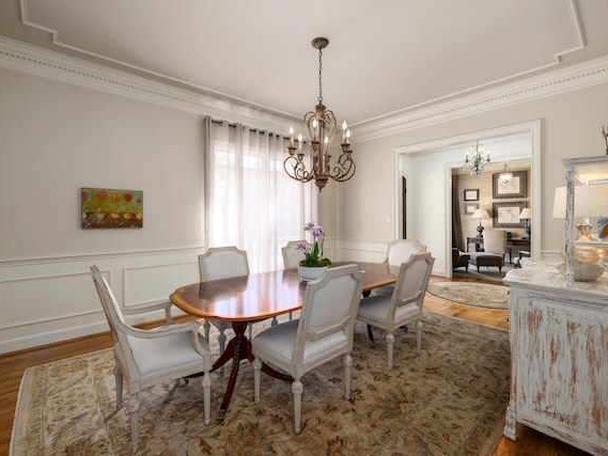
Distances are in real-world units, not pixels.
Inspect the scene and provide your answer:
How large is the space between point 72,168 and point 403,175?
5.67m

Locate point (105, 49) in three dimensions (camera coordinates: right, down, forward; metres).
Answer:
(-1.88, -1.69, 2.89)

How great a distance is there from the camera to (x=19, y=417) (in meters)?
1.93

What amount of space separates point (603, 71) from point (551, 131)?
0.67 meters

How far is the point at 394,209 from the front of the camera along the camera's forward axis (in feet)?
16.5

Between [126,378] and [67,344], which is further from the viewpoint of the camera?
[67,344]

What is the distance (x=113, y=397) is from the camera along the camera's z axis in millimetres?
2122

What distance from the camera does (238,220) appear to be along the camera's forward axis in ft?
14.0

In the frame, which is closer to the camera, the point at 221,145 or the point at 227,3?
the point at 227,3

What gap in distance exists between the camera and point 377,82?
361cm

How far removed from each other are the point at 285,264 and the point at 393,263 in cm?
131

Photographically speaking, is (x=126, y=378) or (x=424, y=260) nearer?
(x=126, y=378)

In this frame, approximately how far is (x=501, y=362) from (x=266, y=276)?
2.17 m

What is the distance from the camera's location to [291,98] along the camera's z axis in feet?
13.4

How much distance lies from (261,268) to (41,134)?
2.89m

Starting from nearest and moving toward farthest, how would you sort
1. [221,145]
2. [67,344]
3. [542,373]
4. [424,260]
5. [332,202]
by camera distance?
[542,373]
[424,260]
[67,344]
[221,145]
[332,202]

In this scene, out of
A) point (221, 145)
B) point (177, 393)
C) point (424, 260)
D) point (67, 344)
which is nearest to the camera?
point (177, 393)

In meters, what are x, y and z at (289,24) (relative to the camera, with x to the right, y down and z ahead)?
(-0.12, -1.68, 2.51)

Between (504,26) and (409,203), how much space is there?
183 inches

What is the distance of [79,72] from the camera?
3139 mm

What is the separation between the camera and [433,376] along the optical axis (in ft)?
7.80

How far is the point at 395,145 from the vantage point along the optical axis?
499 cm

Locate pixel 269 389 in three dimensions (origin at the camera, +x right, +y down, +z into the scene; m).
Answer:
(-0.25, 1.17, 2.20)
